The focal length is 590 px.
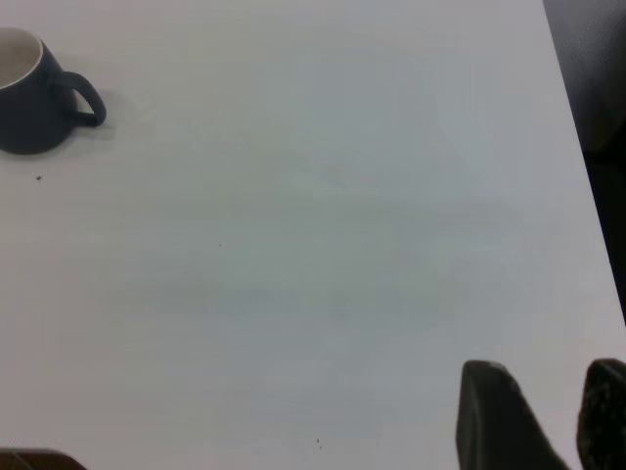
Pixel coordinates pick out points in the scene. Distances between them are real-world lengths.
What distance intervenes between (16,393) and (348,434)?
0.852ft

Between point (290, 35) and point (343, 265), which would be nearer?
point (343, 265)

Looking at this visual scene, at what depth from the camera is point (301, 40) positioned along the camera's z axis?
25.94 inches

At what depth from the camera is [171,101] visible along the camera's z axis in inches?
24.16

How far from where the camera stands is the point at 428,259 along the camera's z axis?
52.9 cm

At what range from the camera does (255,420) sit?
459 millimetres

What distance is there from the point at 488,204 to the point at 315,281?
181 millimetres

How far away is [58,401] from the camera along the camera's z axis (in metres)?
0.46

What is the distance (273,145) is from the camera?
589 mm

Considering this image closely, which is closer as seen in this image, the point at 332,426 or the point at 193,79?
the point at 332,426

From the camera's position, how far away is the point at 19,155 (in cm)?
57.8

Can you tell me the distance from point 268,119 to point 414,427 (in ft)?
1.07

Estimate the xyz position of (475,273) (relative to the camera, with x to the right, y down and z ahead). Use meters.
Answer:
(0.147, 0.029, 0.523)

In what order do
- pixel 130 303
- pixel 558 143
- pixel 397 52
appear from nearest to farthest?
pixel 130 303 < pixel 558 143 < pixel 397 52

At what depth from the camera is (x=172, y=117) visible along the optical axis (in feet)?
1.98

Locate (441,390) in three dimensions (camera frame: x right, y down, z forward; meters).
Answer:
(0.106, 0.119, 0.472)

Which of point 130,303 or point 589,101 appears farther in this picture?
point 589,101

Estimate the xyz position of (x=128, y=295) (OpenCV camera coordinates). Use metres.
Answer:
(-0.152, 0.047, 0.509)

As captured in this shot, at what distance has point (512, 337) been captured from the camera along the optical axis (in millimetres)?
494

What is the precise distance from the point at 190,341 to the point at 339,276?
13.8 centimetres

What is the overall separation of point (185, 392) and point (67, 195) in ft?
0.73

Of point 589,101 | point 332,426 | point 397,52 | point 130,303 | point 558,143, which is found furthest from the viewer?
point 589,101

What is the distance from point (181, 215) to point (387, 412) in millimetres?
252
